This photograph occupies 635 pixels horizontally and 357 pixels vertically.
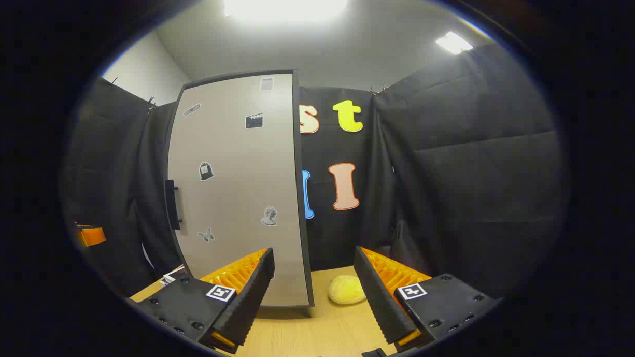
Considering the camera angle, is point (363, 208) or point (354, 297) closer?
point (354, 297)

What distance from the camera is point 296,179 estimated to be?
1.210 ft

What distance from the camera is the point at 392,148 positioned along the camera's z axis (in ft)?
3.138

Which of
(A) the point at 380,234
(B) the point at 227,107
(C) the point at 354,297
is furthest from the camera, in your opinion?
(A) the point at 380,234

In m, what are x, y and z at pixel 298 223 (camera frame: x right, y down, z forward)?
(-0.042, 0.115, 0.364)

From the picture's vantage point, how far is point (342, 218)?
0.964 m

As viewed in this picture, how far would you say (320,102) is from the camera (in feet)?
3.428

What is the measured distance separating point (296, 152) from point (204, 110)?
30.5 cm

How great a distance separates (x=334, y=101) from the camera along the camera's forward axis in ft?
3.508

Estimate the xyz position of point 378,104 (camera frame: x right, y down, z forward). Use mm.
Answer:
(457, -632, 1078)

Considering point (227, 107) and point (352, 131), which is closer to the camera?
point (227, 107)

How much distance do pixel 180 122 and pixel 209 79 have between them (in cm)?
17.5

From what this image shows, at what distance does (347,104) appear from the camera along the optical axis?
1.085m

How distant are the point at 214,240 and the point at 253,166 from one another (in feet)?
0.783

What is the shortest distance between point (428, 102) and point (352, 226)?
94.7cm

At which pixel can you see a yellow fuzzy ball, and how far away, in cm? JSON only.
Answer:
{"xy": [347, 290], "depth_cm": 49.0}

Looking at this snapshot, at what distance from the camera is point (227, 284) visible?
72 millimetres

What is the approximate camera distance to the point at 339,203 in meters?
0.974
